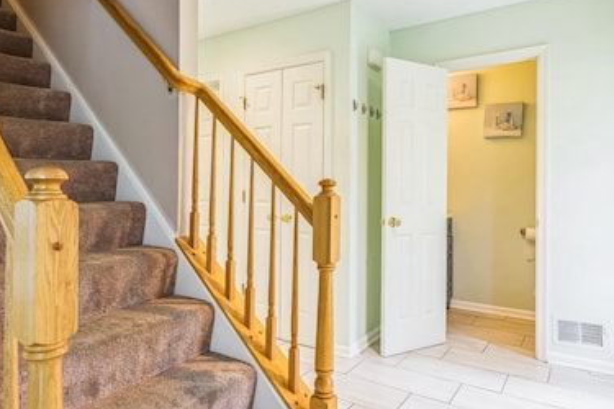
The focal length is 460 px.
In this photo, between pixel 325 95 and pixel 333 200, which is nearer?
pixel 333 200

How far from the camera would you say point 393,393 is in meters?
2.63

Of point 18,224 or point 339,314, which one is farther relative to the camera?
point 339,314

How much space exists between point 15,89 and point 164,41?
34.1 inches

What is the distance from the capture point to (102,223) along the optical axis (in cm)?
202

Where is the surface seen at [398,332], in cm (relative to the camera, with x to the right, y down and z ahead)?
(61, 86, 321)

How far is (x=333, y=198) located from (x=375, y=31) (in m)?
2.19

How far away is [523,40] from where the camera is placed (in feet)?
10.2

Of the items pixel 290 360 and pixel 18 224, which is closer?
pixel 18 224

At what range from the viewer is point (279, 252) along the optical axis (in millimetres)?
3461

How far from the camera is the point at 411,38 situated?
3537 millimetres

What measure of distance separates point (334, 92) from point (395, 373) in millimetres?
1848

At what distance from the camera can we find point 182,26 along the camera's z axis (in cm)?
208

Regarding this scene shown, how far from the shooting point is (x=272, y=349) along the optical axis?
75.5 inches

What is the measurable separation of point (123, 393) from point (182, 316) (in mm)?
358

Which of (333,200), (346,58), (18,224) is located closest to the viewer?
(18,224)

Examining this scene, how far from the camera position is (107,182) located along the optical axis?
2.29 meters

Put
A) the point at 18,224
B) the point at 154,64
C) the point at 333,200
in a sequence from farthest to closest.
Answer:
the point at 154,64 > the point at 333,200 > the point at 18,224

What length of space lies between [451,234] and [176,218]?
2.98 m

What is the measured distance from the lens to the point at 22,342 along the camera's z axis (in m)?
0.74

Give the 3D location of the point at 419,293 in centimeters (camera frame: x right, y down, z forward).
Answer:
(78, 62, 333)

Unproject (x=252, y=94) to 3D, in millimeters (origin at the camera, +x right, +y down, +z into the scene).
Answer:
(-430, -864, 3514)

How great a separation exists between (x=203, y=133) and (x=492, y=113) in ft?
8.29
